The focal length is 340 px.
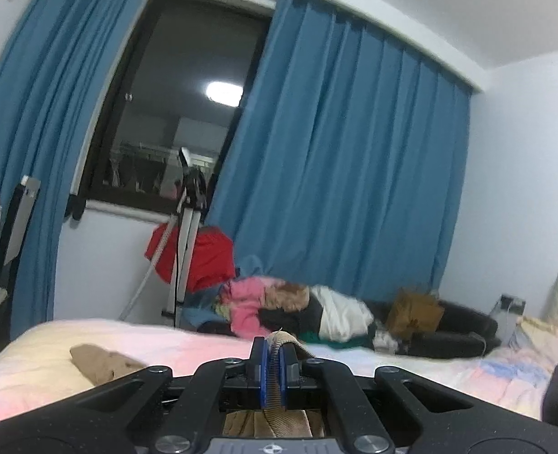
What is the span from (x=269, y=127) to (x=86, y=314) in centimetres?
139.5

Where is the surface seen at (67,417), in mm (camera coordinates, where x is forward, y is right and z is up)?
(57, -48, -41)

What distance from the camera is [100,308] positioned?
157.3cm

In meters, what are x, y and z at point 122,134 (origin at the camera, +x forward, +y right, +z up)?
(1.759, -0.891, 0.553)

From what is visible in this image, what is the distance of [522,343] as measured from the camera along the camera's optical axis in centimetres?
123.0

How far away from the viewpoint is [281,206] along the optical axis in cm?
181.3

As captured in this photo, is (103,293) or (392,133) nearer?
(103,293)

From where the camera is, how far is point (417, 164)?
210.2cm

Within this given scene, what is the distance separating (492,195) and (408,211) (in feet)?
1.97

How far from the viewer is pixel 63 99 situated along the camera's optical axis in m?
1.39

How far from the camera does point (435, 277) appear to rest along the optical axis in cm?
215.6

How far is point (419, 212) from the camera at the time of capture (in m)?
2.10

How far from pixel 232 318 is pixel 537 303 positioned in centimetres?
160.2

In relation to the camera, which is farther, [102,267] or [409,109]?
[409,109]

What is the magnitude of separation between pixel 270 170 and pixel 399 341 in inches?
44.73

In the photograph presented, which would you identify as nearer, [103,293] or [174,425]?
[174,425]

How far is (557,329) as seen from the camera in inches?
44.82

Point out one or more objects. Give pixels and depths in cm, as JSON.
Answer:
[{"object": "metal stand", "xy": [187, 220], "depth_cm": 119.2}, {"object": "red bag", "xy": [197, 256], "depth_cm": 139.7}]
